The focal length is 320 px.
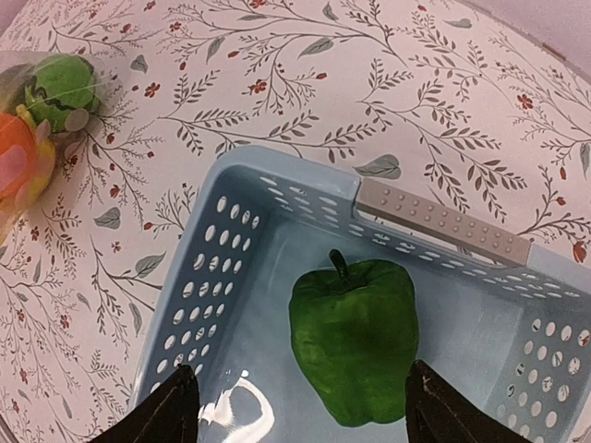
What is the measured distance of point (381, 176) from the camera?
0.682ft

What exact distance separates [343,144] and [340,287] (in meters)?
0.11

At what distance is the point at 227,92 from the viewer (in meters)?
0.24

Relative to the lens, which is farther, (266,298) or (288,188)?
(266,298)

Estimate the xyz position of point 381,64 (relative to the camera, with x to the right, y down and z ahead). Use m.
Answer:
(0.067, -0.123, 0.223)

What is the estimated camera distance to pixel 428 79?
21.4 centimetres

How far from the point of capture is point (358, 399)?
0.437ft

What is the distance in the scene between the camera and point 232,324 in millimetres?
203

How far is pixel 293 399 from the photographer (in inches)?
7.44

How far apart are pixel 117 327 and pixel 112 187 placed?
12.1cm

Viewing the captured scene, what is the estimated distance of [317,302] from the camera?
5.48 inches

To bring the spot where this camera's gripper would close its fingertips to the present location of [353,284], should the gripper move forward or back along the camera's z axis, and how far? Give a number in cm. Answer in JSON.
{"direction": "forward", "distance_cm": 5.8}

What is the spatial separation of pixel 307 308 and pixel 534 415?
0.478 ft

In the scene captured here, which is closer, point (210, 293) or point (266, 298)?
point (210, 293)

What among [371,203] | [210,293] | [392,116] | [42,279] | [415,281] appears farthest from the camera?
[42,279]

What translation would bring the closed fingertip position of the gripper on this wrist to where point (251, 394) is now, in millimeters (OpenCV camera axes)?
(-33, 69, 101)

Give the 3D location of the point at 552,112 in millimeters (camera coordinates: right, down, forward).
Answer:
(214, -90, 192)

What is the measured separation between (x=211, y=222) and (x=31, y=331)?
289mm

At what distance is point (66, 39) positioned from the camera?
0.31 metres

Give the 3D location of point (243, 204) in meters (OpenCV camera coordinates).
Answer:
(-0.029, -0.008, 0.168)

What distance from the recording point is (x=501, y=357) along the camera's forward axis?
16.7 cm

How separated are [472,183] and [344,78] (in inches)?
4.85

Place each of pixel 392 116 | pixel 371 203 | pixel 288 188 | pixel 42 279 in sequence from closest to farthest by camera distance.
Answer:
pixel 371 203 → pixel 288 188 → pixel 392 116 → pixel 42 279

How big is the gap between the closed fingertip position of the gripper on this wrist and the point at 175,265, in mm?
74

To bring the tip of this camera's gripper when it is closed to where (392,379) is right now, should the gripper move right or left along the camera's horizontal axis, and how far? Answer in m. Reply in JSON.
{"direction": "right", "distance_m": 0.044}

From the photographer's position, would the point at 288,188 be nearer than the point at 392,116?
Yes

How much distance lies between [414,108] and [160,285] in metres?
0.23
